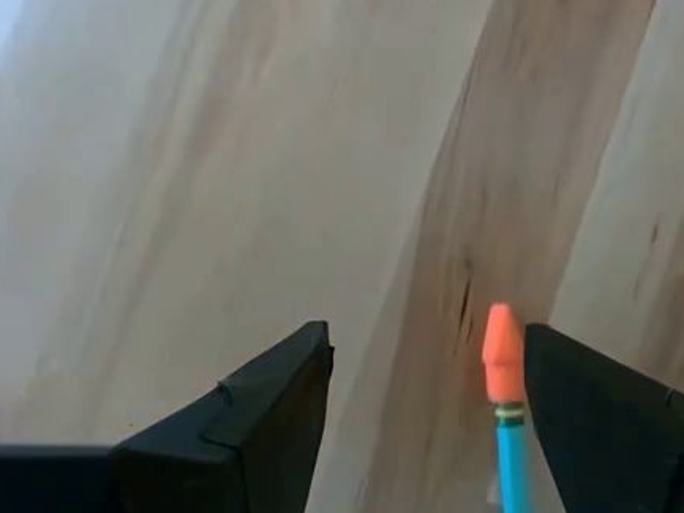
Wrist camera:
Question: What is the distance between the camera and the green pencil at 509,438?
Answer: 13.2 cm

Question: Tell me the distance between the green pencil at 509,438 and the spot at 583,297.
Answer: 4.3 cm

Question: Estimate the camera's range to the spot at 651,127.
Answer: 13.7 cm

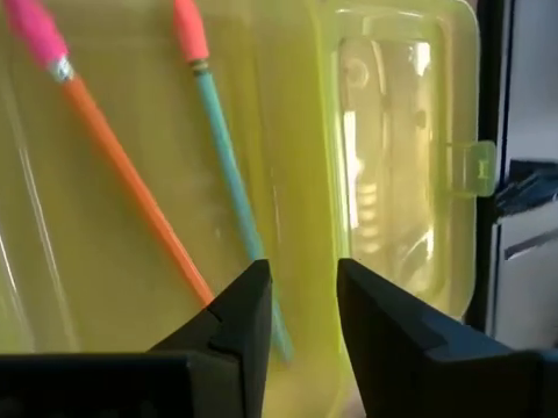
Question: What is the distance between the camera and the orange eraser at 226,163?
Answer: 18.1 cm

Question: Tell me the distance between the pink eraser at 38,31 and the orange eraser at 226,163.
Answer: 8.8 cm

Question: Estimate the camera's range to the pink eraser at 38,31.
Answer: 12.3 cm

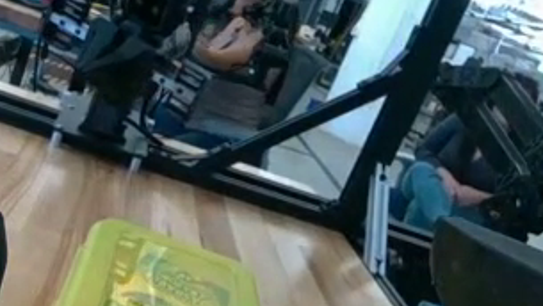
Question: What is the distance between the camera and the spot at 376,77?
Answer: 78.5 cm

Question: Tell me the distance between the spot at 175,285 and the spot at 376,77.
Answer: 48.0 cm

Question: Estimate the camera's range to the spot at 97,233.
Answer: 39.6 cm

